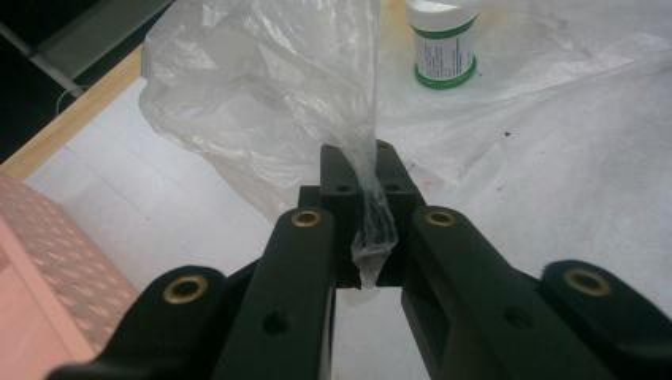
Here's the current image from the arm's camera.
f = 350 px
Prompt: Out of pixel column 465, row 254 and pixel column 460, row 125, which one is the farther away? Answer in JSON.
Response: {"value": "pixel column 460, row 125"}

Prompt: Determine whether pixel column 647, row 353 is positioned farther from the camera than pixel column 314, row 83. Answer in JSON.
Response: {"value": false}

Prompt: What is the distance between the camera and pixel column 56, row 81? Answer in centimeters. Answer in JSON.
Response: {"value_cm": 128.3}

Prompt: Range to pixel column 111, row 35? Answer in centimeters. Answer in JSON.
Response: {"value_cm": 139.2}

